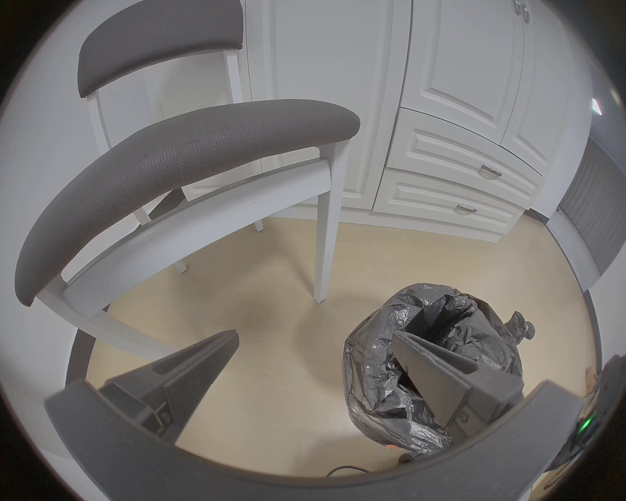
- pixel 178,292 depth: 46.6 centimeters
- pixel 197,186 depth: 58.9 centimeters
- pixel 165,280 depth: 48.9 centimeters
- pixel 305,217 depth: 69.1 centimeters
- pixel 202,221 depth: 12.2 centimeters
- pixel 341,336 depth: 40.6 centimeters
